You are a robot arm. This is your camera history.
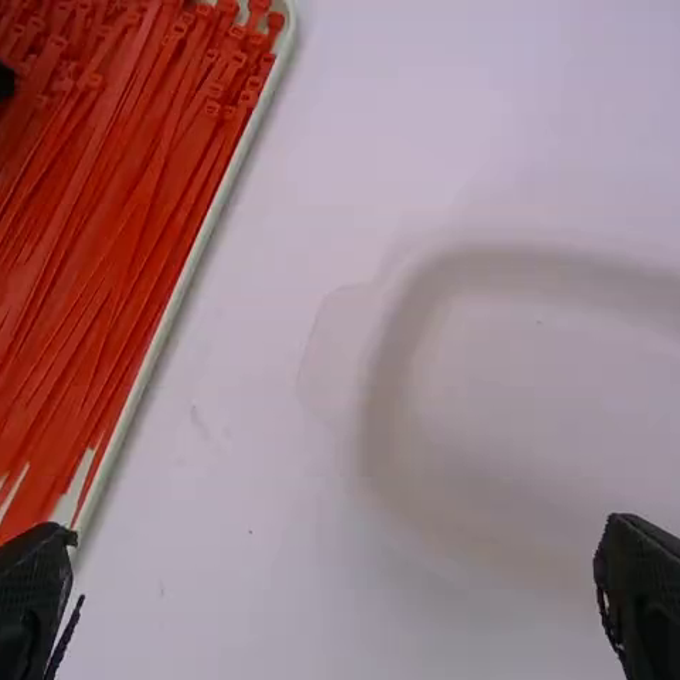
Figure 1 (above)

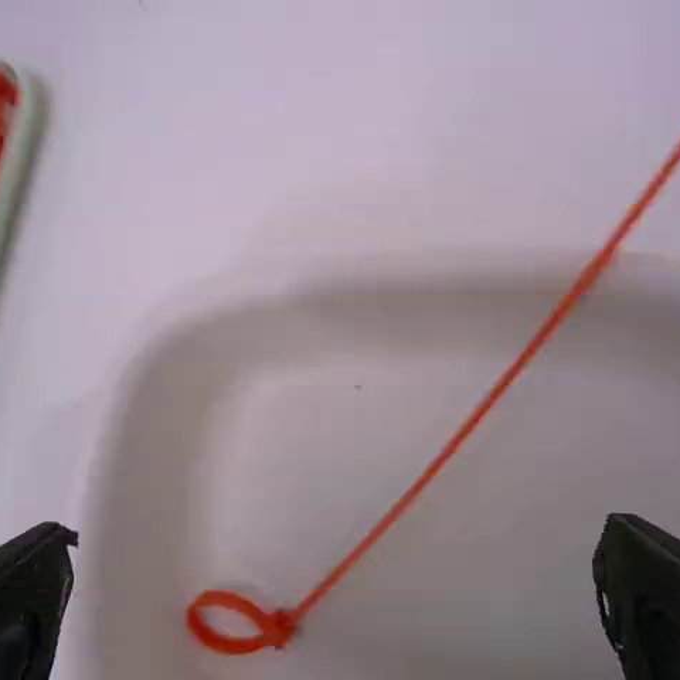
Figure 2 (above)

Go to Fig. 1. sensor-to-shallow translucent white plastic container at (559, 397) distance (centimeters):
25.2
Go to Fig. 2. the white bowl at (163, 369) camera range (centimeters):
17.3
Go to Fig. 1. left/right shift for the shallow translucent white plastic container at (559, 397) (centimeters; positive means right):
10.1
